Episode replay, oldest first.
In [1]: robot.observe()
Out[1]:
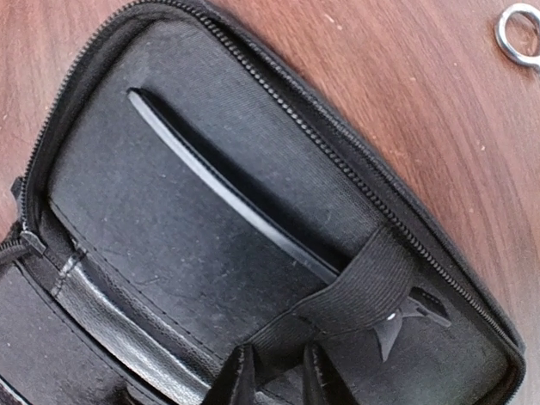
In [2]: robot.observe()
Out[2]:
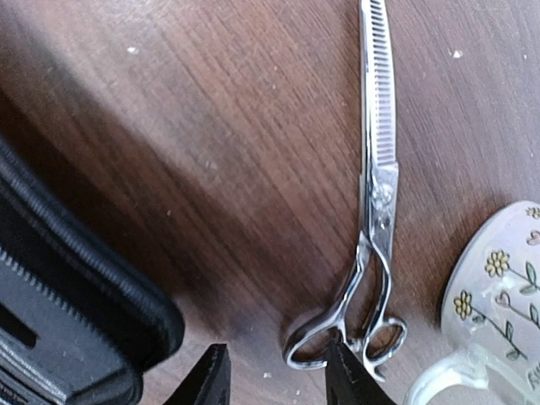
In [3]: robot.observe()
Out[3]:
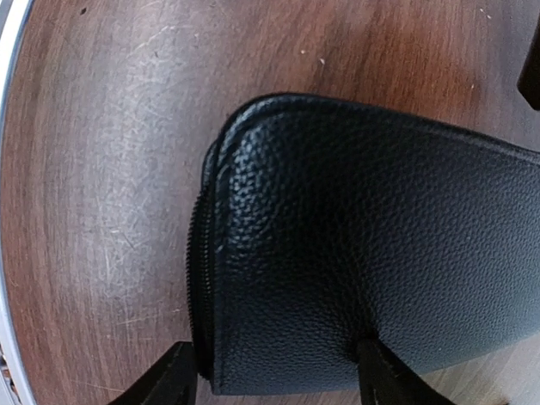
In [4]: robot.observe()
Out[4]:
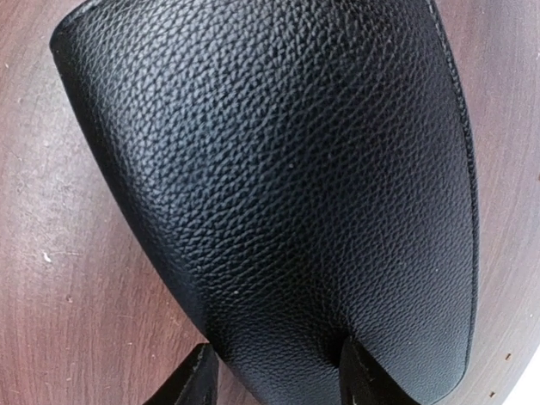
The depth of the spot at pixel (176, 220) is 7.7 centimetres.
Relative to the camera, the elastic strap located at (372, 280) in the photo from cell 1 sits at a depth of 7.6 centimetres.
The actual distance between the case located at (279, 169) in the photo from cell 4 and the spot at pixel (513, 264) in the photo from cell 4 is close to 22.4 centimetres.
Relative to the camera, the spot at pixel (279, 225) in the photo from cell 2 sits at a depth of 9.2 centimetres.
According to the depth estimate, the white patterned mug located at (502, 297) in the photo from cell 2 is 7.9 centimetres from the camera.
